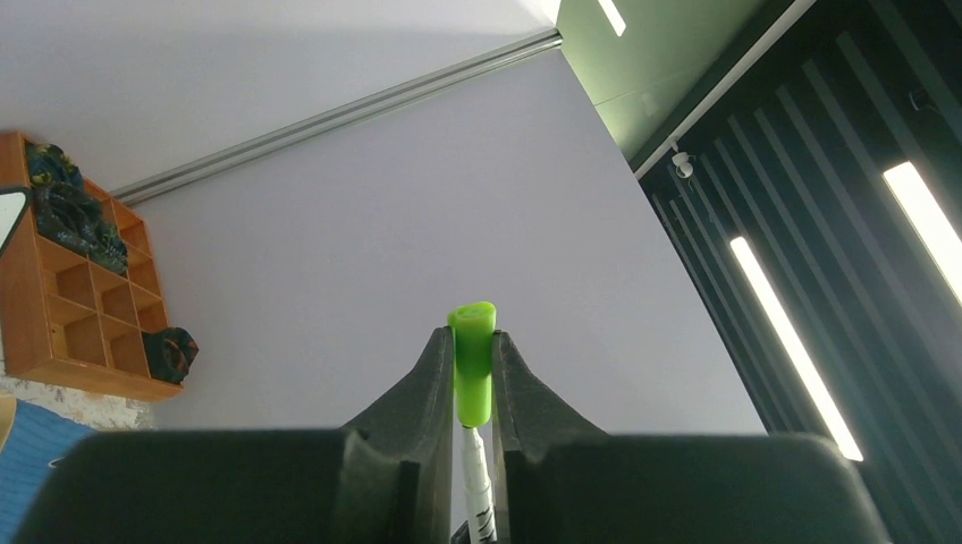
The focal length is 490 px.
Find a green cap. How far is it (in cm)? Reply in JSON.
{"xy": [472, 317], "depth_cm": 13.8}
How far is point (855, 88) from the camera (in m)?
1.614
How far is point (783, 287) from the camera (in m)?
2.269
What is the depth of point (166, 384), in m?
0.737
